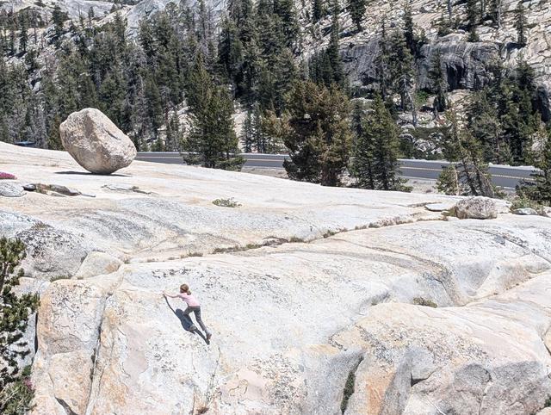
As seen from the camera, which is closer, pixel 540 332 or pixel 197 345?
pixel 197 345

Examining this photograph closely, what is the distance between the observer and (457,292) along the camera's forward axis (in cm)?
1809

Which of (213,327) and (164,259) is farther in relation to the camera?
(164,259)

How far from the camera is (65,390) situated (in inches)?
482

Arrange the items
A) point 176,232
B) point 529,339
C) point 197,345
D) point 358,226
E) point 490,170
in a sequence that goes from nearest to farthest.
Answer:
point 197,345 < point 529,339 < point 176,232 < point 358,226 < point 490,170

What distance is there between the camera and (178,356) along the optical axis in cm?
1205

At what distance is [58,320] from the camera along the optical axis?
1305cm

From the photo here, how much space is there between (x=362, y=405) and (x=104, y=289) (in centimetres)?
725

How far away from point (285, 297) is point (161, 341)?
3.70m

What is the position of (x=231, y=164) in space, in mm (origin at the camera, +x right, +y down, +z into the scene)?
(-5236, -5033, 61781)

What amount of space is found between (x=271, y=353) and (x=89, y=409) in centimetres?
430

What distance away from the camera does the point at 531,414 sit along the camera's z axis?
14.9 meters

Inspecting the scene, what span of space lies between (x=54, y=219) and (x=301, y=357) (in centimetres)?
934

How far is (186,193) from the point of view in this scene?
958 inches

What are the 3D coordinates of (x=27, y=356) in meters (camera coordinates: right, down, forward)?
(-6.21, 3.75, 13.12)

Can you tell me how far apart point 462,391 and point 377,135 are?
44.3m

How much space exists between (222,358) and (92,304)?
3702mm

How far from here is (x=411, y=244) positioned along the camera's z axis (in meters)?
19.7

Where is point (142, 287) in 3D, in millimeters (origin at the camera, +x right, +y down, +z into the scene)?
(-3468, 2077, 13641)

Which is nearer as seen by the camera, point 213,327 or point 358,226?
point 213,327

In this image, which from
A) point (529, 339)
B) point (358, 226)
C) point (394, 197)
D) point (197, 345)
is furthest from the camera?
point (394, 197)

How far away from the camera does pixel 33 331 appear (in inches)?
528

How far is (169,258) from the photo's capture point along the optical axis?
1628 centimetres
